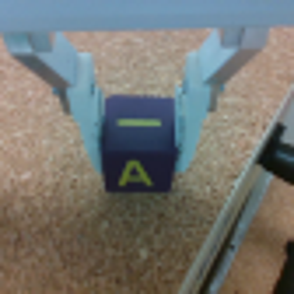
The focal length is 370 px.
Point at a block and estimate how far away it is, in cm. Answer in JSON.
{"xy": [138, 152], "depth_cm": 18.0}
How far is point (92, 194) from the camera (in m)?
0.210
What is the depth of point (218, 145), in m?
0.239
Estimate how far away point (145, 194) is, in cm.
21.1
